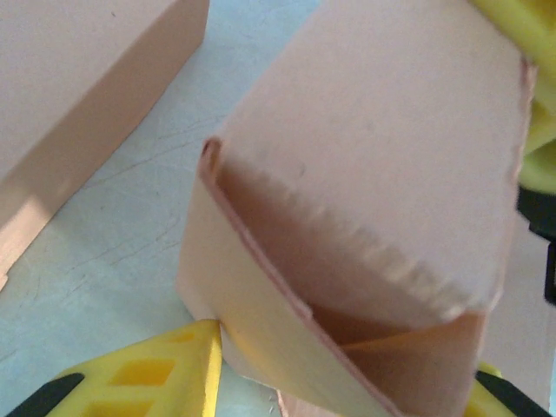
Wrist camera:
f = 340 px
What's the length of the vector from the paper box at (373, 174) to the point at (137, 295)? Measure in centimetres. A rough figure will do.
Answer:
11 centimetres
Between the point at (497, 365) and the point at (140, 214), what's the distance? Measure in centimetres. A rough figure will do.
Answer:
19 centimetres
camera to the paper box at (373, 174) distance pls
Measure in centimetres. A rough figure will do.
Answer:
4 centimetres
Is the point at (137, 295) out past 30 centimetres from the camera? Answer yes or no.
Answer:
No
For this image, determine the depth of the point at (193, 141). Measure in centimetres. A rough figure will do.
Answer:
15 centimetres
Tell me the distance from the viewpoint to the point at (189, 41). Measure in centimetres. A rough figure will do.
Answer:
15 centimetres
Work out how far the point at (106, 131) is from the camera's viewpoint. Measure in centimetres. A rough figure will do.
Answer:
12 centimetres
